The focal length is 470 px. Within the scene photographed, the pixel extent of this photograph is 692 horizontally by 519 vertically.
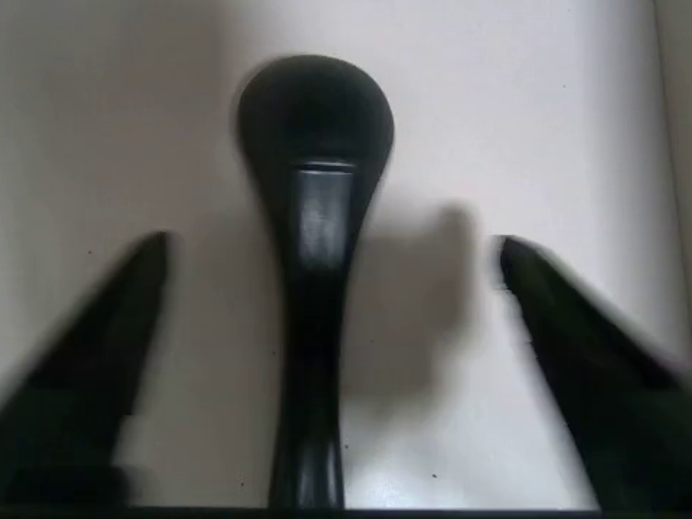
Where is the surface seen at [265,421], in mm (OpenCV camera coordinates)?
(-26, 53, 152)

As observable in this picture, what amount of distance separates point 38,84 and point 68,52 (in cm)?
1.5

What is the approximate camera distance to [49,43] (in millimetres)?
149

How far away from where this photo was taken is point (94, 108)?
0.493ft

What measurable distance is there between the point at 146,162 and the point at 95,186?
0.061 ft

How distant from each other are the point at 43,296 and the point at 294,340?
83mm

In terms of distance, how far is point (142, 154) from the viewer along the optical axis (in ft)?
0.499

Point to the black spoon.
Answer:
(310,215)

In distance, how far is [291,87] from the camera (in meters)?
0.148

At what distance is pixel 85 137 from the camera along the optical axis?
0.150 meters

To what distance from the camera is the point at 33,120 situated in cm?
14.8

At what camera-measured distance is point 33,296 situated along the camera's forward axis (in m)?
0.145

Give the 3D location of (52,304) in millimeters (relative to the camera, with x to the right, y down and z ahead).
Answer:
(-95, 15, 146)

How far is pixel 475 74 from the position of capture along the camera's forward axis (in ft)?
0.526

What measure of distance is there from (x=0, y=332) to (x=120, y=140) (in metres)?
0.073
